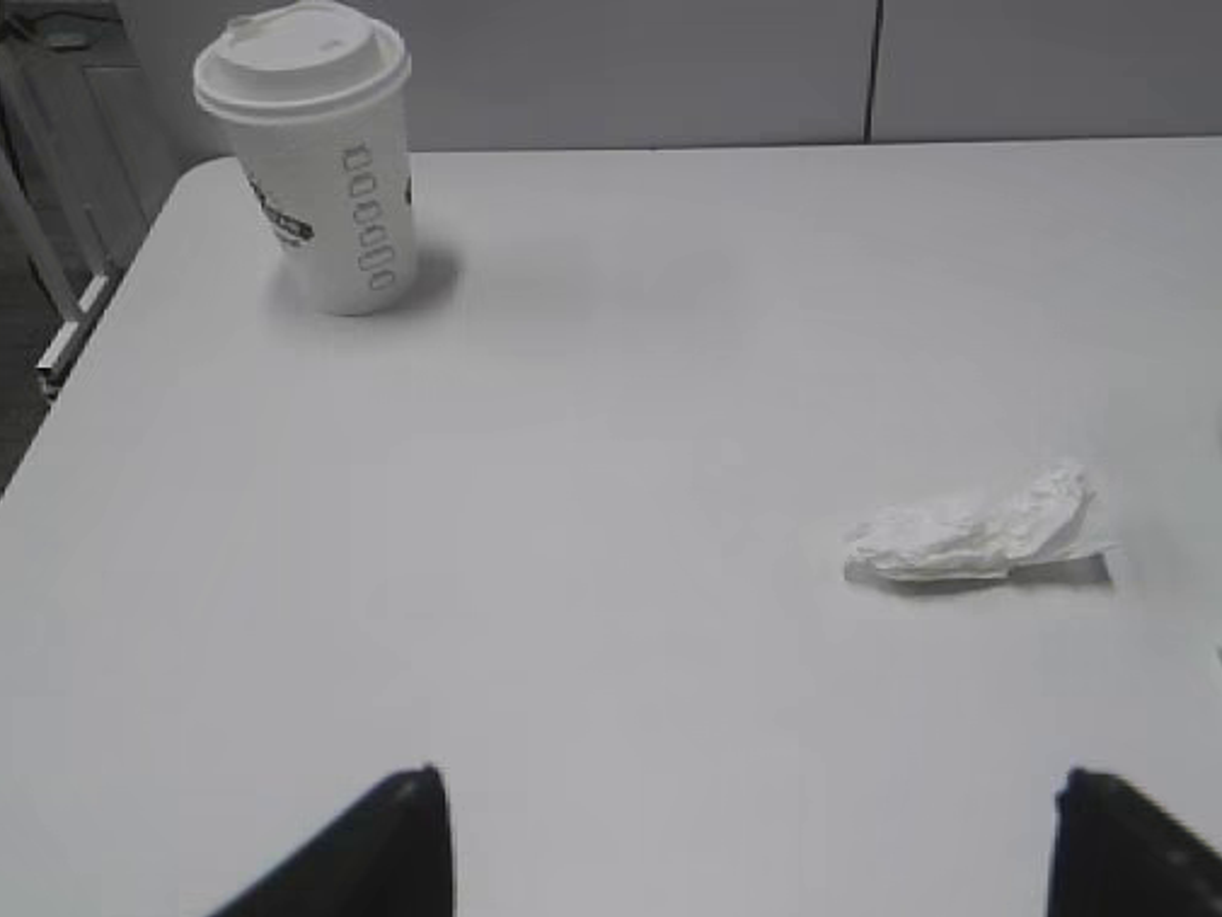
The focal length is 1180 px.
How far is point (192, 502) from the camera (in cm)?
48.8
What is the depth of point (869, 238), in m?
0.63
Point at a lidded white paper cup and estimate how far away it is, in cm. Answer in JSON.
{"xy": [315, 151], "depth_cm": 50.4}
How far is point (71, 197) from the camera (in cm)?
116.8
